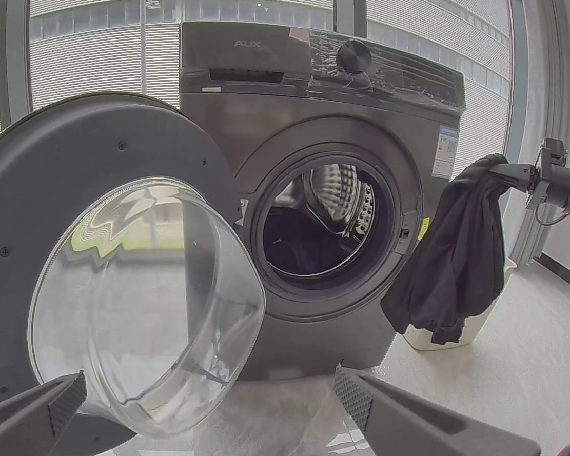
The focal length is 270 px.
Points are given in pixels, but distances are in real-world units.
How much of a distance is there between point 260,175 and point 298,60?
0.676 feet

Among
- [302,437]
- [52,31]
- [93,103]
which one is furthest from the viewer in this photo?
[52,31]

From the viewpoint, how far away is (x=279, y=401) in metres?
0.65

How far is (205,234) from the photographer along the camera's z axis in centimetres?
29.1

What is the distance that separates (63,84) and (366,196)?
49.83 inches

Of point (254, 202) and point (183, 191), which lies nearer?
point (183, 191)

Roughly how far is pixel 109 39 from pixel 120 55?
0.09 m

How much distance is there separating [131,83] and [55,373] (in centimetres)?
117.4

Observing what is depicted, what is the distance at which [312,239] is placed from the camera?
773 mm

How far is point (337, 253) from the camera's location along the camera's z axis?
74.0 centimetres

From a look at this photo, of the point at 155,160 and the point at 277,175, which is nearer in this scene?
the point at 155,160

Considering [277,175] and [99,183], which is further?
[277,175]

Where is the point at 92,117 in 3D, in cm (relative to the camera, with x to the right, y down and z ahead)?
(-14.0, -8.9, 15.9)

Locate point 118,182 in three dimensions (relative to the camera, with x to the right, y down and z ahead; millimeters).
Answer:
(-140, -41, 197)

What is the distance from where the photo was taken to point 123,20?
81.2 cm

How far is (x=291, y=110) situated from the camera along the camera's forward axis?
0.44m

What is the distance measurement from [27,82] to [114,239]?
4.164 ft

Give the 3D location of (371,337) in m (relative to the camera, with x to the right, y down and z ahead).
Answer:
(0.251, 0.298, 0.724)

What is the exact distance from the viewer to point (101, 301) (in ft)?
0.59

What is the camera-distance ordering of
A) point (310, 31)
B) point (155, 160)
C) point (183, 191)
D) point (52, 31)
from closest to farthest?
point (155, 160) < point (183, 191) < point (310, 31) < point (52, 31)

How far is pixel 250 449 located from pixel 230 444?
0.05m

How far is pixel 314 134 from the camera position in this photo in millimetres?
475

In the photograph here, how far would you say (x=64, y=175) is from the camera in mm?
147
